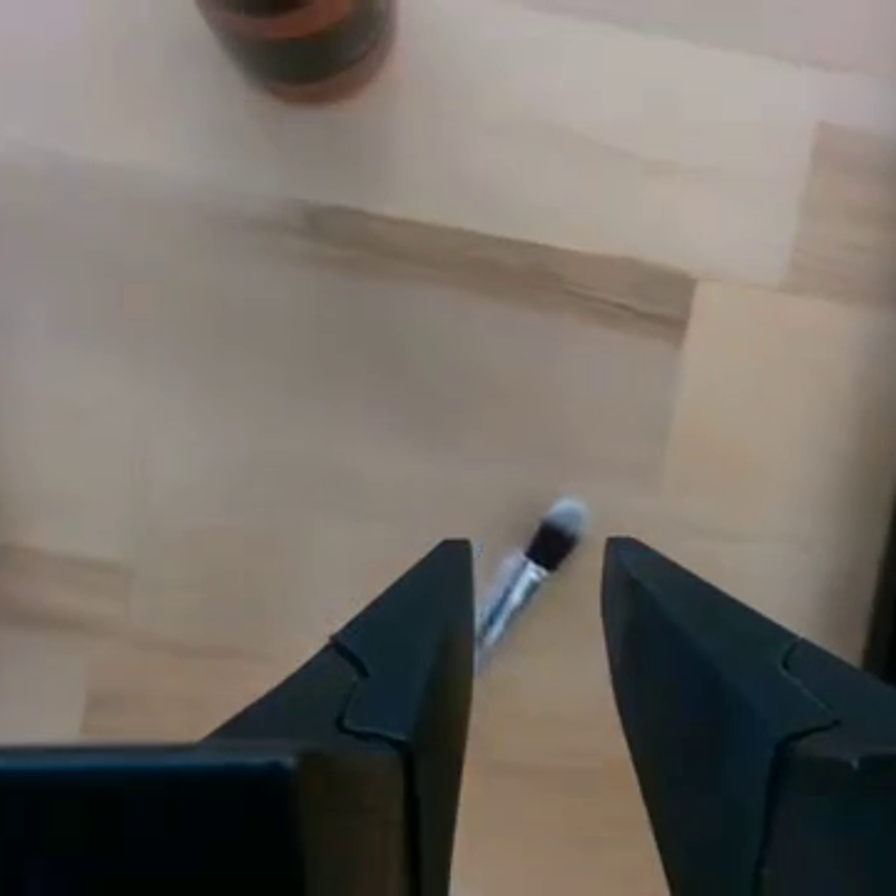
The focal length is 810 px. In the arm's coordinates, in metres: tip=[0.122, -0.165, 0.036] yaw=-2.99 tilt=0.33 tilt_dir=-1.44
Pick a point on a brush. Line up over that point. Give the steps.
Brush: pixel (563, 526)
Where the gripper would land: (531, 531)
Gap right in the picture ≈ 0.006 m
Gap up in the picture ≈ 0.001 m
Picture right, in the arm's axes = (cos(yaw), sin(yaw)) = (cos(-2.99), sin(-2.99)) = (-0.989, -0.151)
Picture up, in the arm's axes = (-sin(yaw), cos(yaw)) = (0.151, -0.989)
Move = gap right × picture right + gap up × picture up = 0.006 × (-0.989, -0.151) + 0.001 × (0.151, -0.989) = (-0.006, -0.002) m
Goal = tip + move = (0.122, -0.165) + (-0.006, -0.002) = (0.116, -0.167) m
Distance to move = √((-0.006)² + (-0.002)²) = 0.006 m
Already lined up (within 0.02 m)? 0.006 < 0.02, so yes
